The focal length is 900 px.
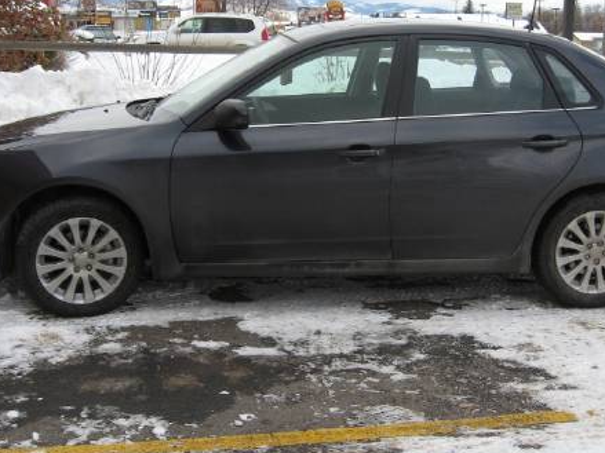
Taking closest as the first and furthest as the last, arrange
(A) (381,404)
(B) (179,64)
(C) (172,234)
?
(A) (381,404) → (C) (172,234) → (B) (179,64)

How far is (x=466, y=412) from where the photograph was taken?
12.8 feet

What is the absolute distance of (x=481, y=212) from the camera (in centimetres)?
505

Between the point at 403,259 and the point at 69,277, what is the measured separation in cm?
185

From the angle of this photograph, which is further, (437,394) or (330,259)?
(330,259)

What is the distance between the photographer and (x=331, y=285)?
225 inches

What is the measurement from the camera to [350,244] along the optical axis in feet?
16.5

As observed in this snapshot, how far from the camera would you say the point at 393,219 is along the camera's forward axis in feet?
16.4

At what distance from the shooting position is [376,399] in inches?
158

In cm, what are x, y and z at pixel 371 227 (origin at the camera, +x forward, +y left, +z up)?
(502, -38, -1)

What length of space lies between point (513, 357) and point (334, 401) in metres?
1.05

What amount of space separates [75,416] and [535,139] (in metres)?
2.86

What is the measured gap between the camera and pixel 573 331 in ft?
16.0

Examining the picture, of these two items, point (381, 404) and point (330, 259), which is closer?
point (381, 404)

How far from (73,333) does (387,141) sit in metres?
1.98

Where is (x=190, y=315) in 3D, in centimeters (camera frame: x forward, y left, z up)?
(511, 63, -50)

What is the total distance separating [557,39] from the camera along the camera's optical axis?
17.4ft

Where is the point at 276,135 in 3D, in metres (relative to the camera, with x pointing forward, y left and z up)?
(4.98, 0.14, 0.50)

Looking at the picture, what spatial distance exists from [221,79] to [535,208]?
197 cm

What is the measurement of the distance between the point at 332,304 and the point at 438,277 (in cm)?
93

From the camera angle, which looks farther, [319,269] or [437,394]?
[319,269]

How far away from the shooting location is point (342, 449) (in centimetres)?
356

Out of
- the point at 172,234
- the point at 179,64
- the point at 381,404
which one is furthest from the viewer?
the point at 179,64
